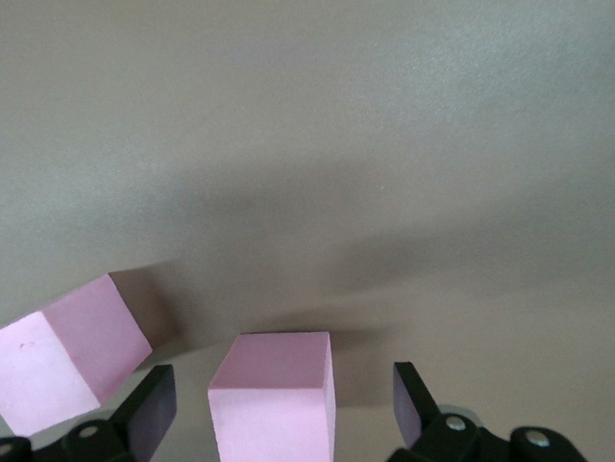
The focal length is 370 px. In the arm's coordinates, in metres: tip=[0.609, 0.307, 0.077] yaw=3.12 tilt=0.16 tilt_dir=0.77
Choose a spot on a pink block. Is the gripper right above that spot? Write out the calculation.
Pink block: pixel (69, 353)
Spot straight below the gripper: (305, 298)
Error right in the image ≈ -0.122 m
Error up in the image ≈ -0.013 m
Image right, in the arm's axes = (cos(yaw), sin(yaw)) = (cos(3.12), sin(3.12)) = (-1.000, 0.022)
Image up, in the arm's axes = (-sin(yaw), cos(yaw)) = (-0.022, -1.000)
Move = error right × image right + error up × image up = -0.122 × (-1.000, 0.022) + (-0.013) × (-0.022, -1.000) = (0.122, 0.010) m
Goal = tip + move = (0.609, 0.307) + (0.122, 0.010) = (0.731, 0.317) m
Distance to move = √(0.122² + 0.010²) = 0.122 m
Lined up (within 0.02 m)? 0.122 ≥ 0.02, so no
